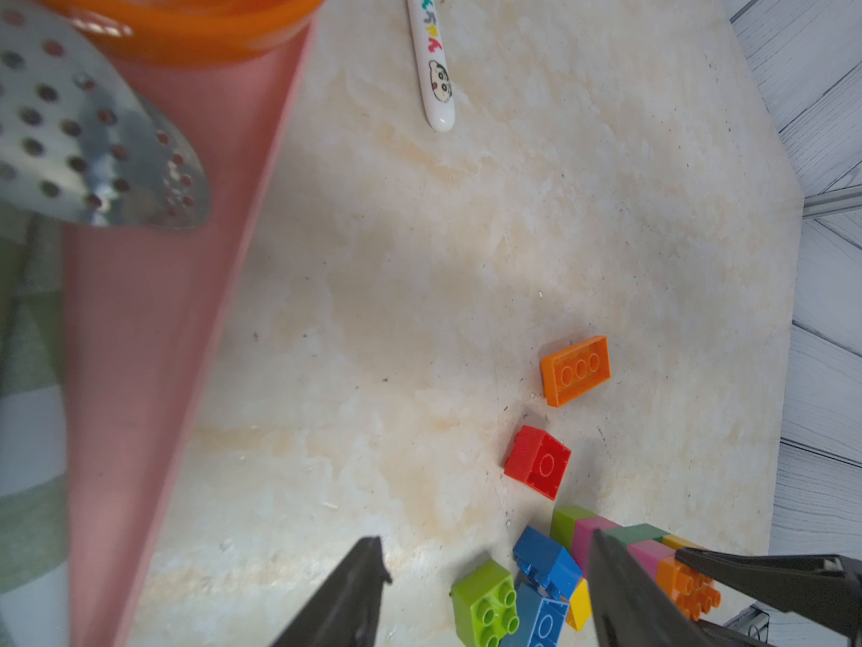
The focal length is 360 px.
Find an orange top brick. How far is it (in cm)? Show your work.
Pixel: (575, 369)
Endpoints: (567, 348), (586, 392)
Apparent size = sqrt((586 - 567)^2 + (392 - 348)^2) = 48 px
Actual size: about 3.4 cm
Depth = focal length * actual size / apparent size = 360 * 3.4 / 48 = 25.5 cm
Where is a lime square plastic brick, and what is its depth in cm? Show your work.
Pixel: (485, 594)
Endpoints: (453, 609), (516, 600)
Apparent size = sqrt((516 - 453)^2 + (609 - 600)^2) = 64 px
Actual size: about 3.6 cm
Depth = focal length * actual size / apparent size = 360 * 3.6 / 64 = 20.2 cm
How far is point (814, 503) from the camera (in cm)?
62.8
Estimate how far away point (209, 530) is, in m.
0.136
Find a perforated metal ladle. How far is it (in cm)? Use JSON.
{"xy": [61, 142], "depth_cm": 7.1}
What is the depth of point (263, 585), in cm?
14.8
